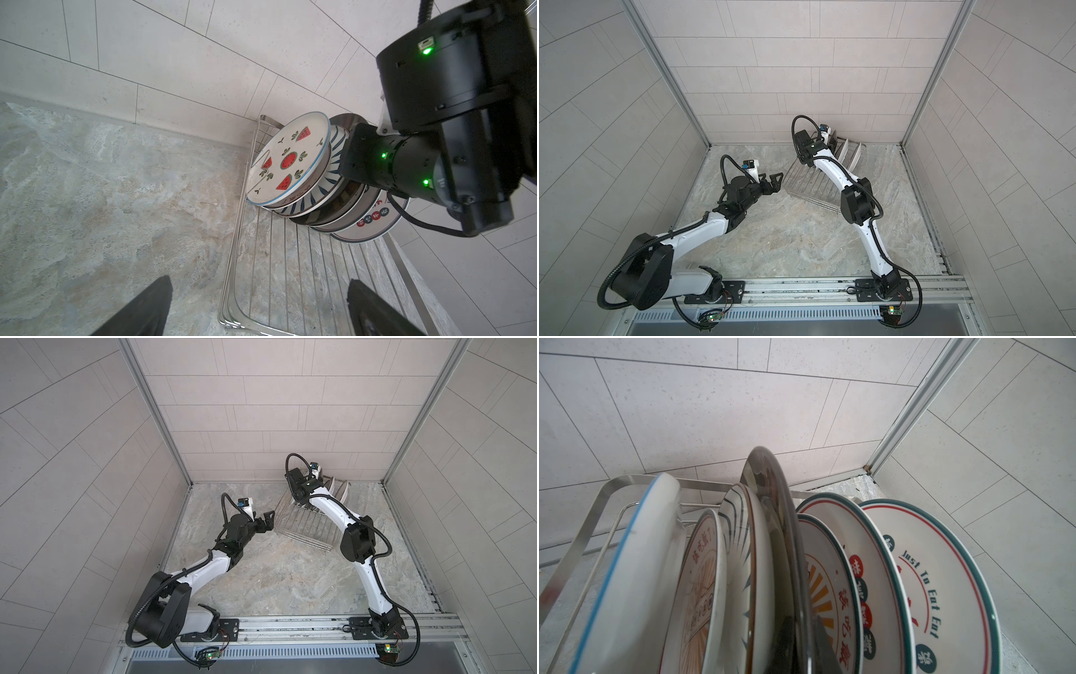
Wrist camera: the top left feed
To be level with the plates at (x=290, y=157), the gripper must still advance 28cm.
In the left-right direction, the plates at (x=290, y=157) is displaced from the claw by 6cm to the right.
